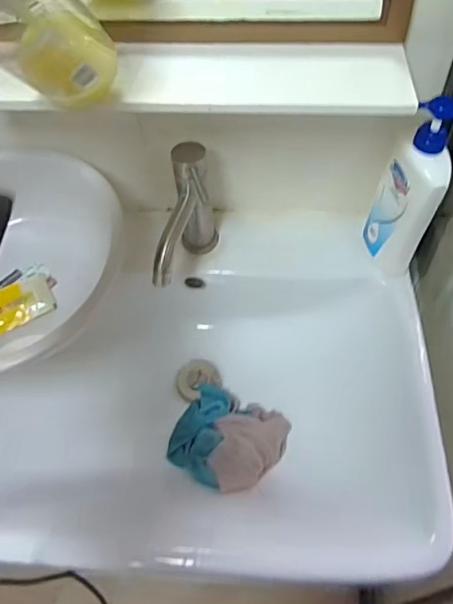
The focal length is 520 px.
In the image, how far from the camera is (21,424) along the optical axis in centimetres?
72.1

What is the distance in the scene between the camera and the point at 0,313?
2.386ft

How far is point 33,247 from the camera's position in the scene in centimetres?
75.4

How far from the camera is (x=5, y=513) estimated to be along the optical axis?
70.8cm

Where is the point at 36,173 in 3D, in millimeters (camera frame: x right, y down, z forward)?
(-265, -188, 710)

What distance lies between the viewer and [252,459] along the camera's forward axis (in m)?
0.72

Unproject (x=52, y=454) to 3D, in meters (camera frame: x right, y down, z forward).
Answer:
(-0.224, 0.181, 0.742)

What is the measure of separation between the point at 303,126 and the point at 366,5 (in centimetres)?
24.3

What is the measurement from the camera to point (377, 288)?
727 millimetres

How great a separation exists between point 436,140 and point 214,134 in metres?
0.31

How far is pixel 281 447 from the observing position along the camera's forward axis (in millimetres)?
747

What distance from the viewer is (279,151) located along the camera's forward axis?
740 millimetres

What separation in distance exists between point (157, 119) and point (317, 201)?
0.875 ft

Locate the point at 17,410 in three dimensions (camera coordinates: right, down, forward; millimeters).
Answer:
(-265, 123, 717)

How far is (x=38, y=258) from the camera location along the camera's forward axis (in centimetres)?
76.2

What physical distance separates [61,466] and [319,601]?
0.78 metres
